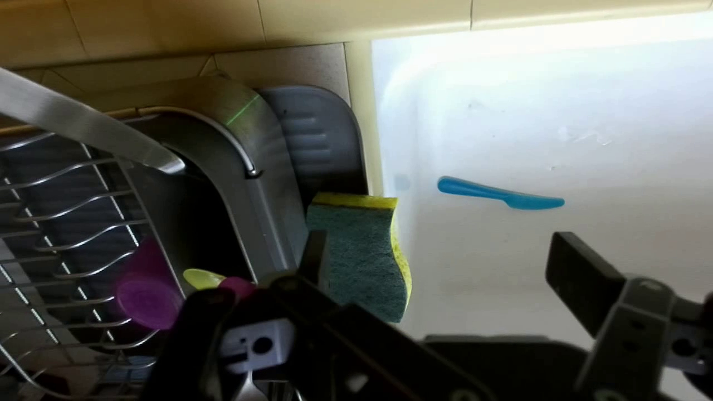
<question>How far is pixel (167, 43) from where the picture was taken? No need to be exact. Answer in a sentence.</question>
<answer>The estimated depth of pixel (167, 43) from the camera is 326 mm.</answer>
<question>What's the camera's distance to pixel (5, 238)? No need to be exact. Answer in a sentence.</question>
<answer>Relative to the camera, pixel (5, 238) sits at a depth of 395 mm.</answer>
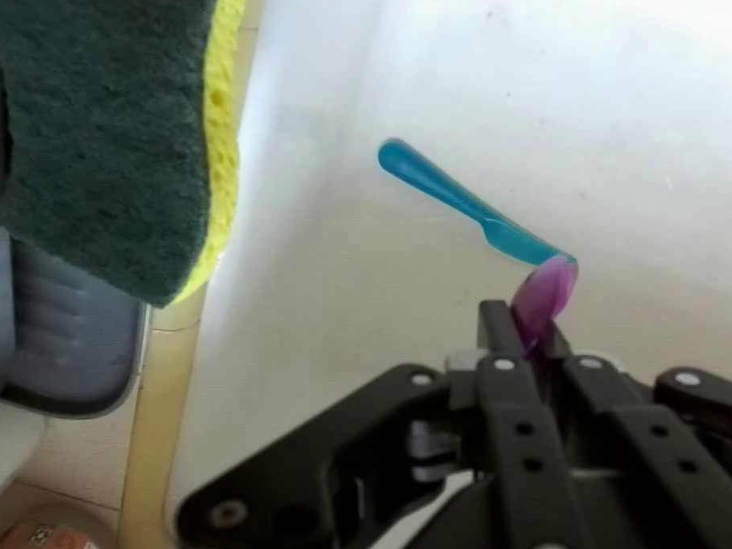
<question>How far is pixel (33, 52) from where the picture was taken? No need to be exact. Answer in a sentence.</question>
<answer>The estimated depth of pixel (33, 52) from the camera is 175 mm.</answer>
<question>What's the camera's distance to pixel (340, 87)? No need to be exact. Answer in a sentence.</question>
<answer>Relative to the camera, pixel (340, 87) sits at a depth of 400 mm.</answer>
